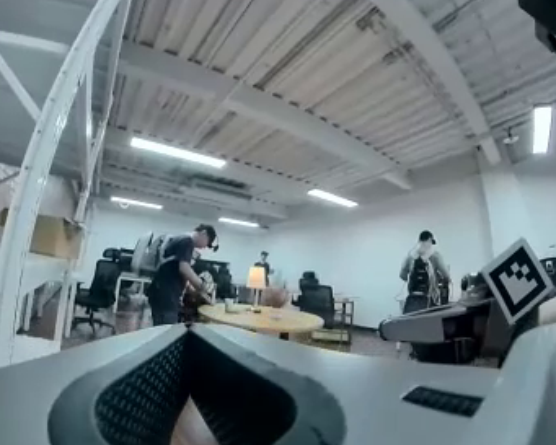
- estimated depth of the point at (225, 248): 544 cm
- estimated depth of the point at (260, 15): 160 cm
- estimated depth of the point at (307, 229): 599 cm
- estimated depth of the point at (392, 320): 30 cm
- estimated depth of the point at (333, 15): 166 cm
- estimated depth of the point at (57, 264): 49 cm
